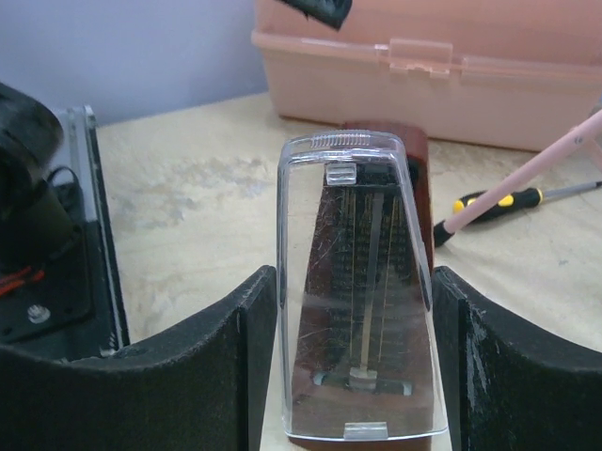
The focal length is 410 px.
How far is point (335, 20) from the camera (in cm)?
18.6
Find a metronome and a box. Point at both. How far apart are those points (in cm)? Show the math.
Metronome: at (359, 359), depth ~ 13.6 cm
Box: at (489, 70), depth ~ 43.9 cm
Gap across the image ~ 25.8 cm
Depth gap = 43.9 - 13.6 = 30.3 cm
Distance = sqrt(gap across the image**2 + depth gap**2) = sqrt(25.8**2 + 30.3**2) = 39.8 cm
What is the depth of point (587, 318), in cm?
33.8
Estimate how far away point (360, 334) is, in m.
0.135
